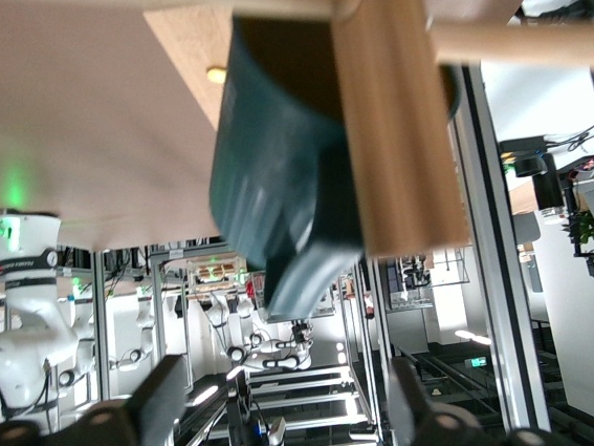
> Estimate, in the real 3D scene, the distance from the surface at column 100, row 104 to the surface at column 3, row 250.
69.4 centimetres.
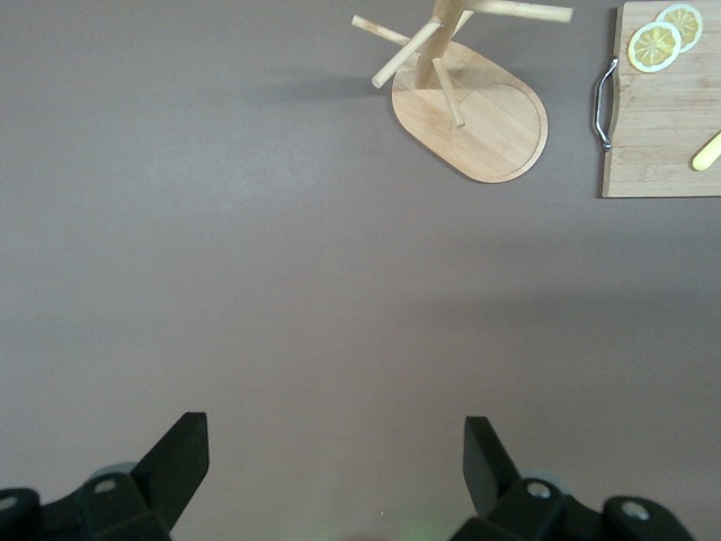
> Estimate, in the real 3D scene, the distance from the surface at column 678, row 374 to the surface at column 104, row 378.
86.5 centimetres.
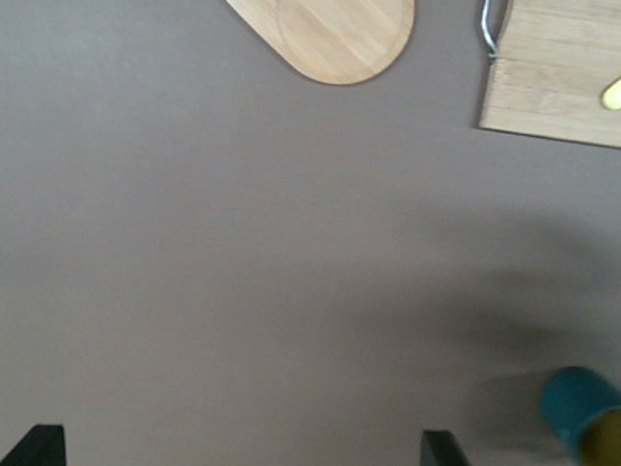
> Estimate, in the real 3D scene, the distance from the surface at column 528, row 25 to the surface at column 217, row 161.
32.1 centimetres.
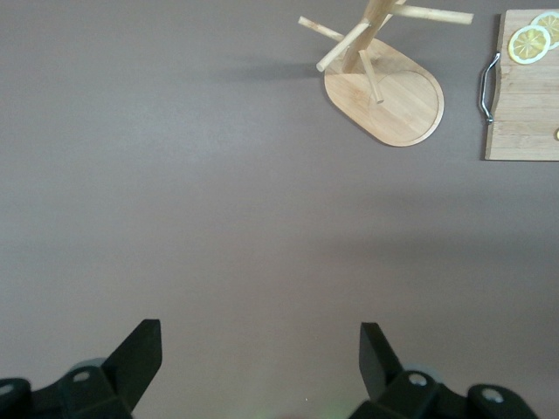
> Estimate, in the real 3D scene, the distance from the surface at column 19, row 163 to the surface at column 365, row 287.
70.7 centimetres.
